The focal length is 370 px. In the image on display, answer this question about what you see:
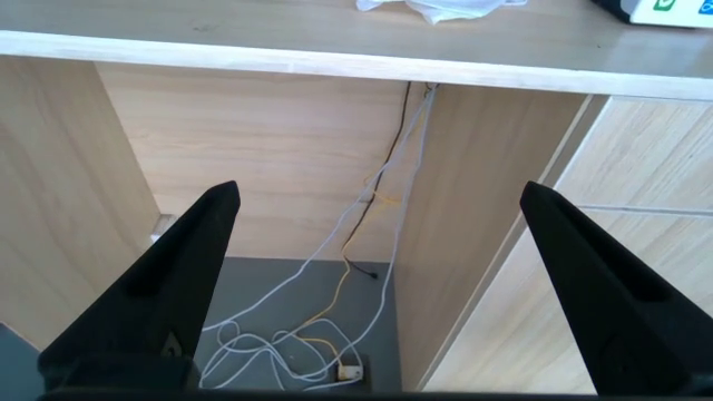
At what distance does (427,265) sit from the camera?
0.835 meters

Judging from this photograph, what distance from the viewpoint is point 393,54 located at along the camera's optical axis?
0.898 feet

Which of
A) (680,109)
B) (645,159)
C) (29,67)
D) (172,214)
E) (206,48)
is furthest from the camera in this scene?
(172,214)

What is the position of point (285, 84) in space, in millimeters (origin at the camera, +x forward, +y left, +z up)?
(815, 163, 276)

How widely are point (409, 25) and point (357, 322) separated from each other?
969mm

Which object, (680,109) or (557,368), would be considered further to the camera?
(557,368)

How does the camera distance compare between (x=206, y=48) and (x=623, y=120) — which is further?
(x=623, y=120)

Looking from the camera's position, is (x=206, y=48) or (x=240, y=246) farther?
(x=240, y=246)

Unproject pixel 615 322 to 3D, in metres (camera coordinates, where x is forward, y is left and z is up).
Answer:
(0.085, -0.058, -0.025)

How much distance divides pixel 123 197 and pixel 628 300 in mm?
1058

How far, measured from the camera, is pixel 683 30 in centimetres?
37.1

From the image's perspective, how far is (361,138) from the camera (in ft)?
3.002

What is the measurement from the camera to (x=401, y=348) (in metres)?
1.070

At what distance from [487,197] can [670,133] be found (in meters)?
0.230

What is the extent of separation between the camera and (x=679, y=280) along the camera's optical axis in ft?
1.631

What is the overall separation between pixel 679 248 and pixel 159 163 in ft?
3.475

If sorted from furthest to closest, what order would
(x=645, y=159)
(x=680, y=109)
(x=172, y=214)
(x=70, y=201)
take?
1. (x=172, y=214)
2. (x=70, y=201)
3. (x=645, y=159)
4. (x=680, y=109)

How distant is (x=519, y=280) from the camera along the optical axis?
19.42 inches

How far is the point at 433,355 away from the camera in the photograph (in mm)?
757

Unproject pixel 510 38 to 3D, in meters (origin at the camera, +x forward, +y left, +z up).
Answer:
(0.318, -0.128, 0.147)

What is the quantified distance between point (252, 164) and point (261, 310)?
46.7 centimetres

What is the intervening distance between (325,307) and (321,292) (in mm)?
54

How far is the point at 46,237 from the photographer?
69.7 cm
